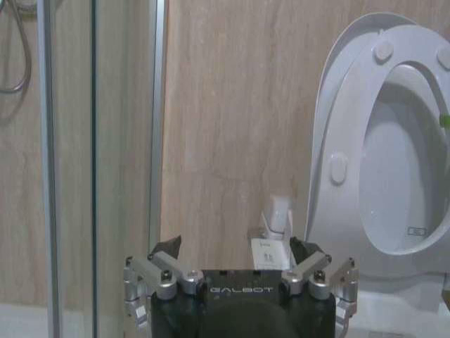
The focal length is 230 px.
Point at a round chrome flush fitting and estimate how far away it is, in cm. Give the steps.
Location: (383, 51)
Edge pixels: (377, 45), (389, 58)
Apparent size = √((389 − 377)² + (58 − 45)²) = 18 px
True size ≈ 3.3 cm
Depth = focal length × true size / apparent size = 230 × 3.3 / 18 = 42.2 cm
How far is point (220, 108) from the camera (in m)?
0.69
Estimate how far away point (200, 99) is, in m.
0.68
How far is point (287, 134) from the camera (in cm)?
72.1
